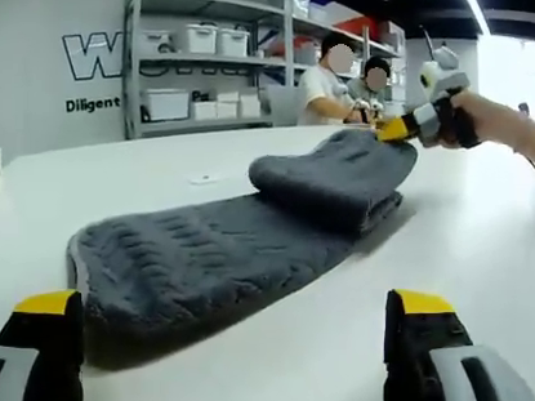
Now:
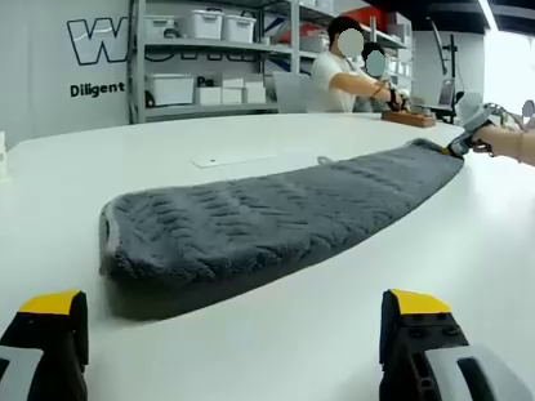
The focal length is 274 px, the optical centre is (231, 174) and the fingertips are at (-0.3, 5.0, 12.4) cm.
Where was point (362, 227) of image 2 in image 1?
[344, 248]
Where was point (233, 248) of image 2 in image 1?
[211, 284]
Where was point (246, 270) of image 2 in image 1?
[227, 306]
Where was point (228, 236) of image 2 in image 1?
[203, 269]
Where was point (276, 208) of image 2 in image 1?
[252, 232]
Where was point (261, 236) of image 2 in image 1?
[238, 267]
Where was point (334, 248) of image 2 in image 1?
[315, 272]
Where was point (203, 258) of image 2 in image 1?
[179, 299]
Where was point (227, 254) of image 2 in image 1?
[205, 292]
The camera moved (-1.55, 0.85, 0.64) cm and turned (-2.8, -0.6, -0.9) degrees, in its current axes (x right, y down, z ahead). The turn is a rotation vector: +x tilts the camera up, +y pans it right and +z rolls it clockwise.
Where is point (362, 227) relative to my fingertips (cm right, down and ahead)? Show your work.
In image 1: (344, 248)
Lens distortion: too large to triangulate
Depth by eye ≈ 23.2 cm
Right of the camera ≈ 12.3 cm
Down from the camera ≈ 5.0 cm
From the fingertips = (right, down, depth) - fingertips = (12.3, 5.0, 23.2) - (-0.3, 5.0, 12.4) = (12.6, 0.0, 10.8) cm
Would closing now pinch that exact spot? no
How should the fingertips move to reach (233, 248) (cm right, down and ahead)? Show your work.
In image 1: (211, 284)
Lens distortion: too large to triangulate
Depth by eye ≈ 19.1 cm
Right of the camera ≈ 0.2 cm
Down from the camera ≈ 5.3 cm
From the fingertips = (right, down, depth) - fingertips = (0.2, 5.3, 19.1) - (-0.3, 5.0, 12.4) = (0.5, 0.3, 6.7) cm
Would closing now pinch that exact spot? no
